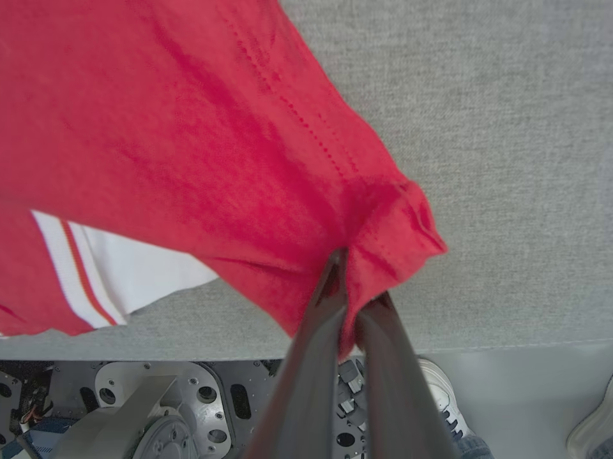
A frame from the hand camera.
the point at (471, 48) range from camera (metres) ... 0.10
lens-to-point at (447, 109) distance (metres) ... 0.10
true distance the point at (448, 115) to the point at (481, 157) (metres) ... 0.02
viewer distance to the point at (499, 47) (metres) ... 0.09
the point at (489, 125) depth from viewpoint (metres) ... 0.10
